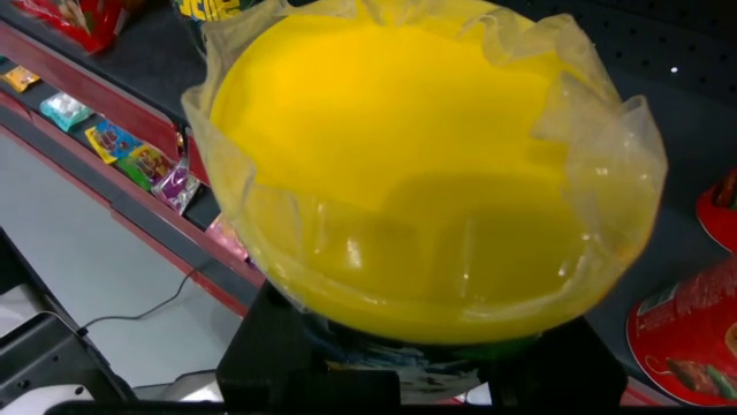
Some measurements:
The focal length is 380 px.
Operator: Of the two, the spot at pixel <191, 270> and the spot at pixel <108, 23>, which one is farther back?
Robot: the spot at pixel <191, 270>
Operator: How far into the scene is the spot at pixel <187, 268>, counting from the camera? Round it.
Robot: 118cm
Operator: Is the spot at pixel <141, 308> or is the spot at pixel <641, 297> the farther one from the camera?
Robot: the spot at pixel <141, 308>
Operator: Does the spot at pixel <662, 308> appear closer to the camera than the spot at pixel <97, 265> in this picture?
Robot: yes
Operator: How far is the spot at pixel <108, 23> from the spot at pixel <191, 270>? Round it.
Robot: 89cm
Operator: Please determine how far apart the spot at pixel <187, 268> and the spot at pixel <141, 308> are. Round it.
Robot: 20cm
